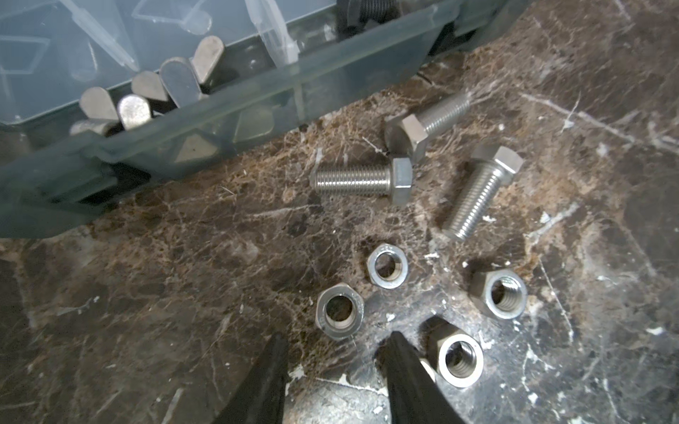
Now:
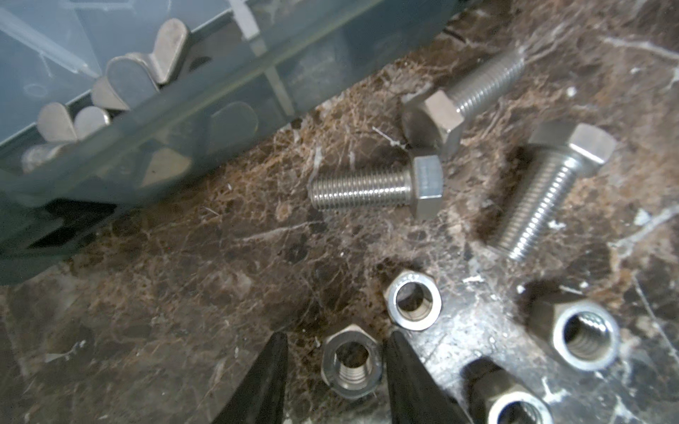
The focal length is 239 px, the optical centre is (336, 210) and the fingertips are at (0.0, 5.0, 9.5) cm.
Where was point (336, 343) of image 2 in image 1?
[328, 295]
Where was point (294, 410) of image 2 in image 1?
[288, 357]
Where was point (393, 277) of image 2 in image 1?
[373, 249]
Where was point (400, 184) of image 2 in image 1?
[382, 178]
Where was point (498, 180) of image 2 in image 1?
[451, 183]
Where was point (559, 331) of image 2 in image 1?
[488, 291]
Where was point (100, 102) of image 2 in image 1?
[141, 92]
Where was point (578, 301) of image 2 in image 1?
[501, 270]
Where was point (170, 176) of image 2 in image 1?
[201, 156]
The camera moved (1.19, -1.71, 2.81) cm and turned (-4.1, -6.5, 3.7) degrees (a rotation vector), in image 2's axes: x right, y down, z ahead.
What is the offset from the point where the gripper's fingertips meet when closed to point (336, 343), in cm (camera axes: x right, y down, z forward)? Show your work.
In image 1: (328, 295)
Lens distortion: small
Corrected for the turn = (328, 295) rotated by (4.1, 6.5, -3.7) degrees = (360, 276)
Shift in y = 276 - 343 = -67 px
Pixels from centre = 276 - 210 = 66 px
Depth = (focal length * move down - pixels from centre * move ahead) / shift = (239 * (-1.71) - 66 * 2.81) / (-67) = (-408.69 - 185.46) / (-67) = -594.15 / (-67) = 8.9 cm
Right of the camera ~ 0.0 cm
Down from the camera ~ 4.6 cm
From the fingertips = (right, down, depth) - fingertips = (0.0, 4.6, 8.9) - (0.0, 5.0, 9.5) = (0.0, -0.4, -0.6) cm
Would the fingertips close on that exact spot? yes
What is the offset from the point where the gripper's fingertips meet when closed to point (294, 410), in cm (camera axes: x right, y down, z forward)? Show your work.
In image 1: (288, 357)
Lens distortion: small
Corrected for the turn = (288, 357) rotated by (4.1, 6.5, -3.7) degrees = (326, 334)
Shift in y = 334 - 410 = -76 px
Pixels from centre = 334 - 210 = 124 px
Depth = (focal length * move down - pixels from centre * move ahead) / shift = (239 * (-1.71) - 124 * 2.81) / (-76) = (-408.69 - 348.44) / (-76) = -757.13 / (-76) = 10.0 cm
Right of the camera ~ -1.8 cm
Down from the camera ~ 7.8 cm
From the fingertips = (right, down, depth) - fingertips = (-1.8, 7.8, 10.0) - (0.0, 5.0, 9.5) = (-1.8, 2.8, 0.5) cm
Would the fingertips close on that exact spot? no
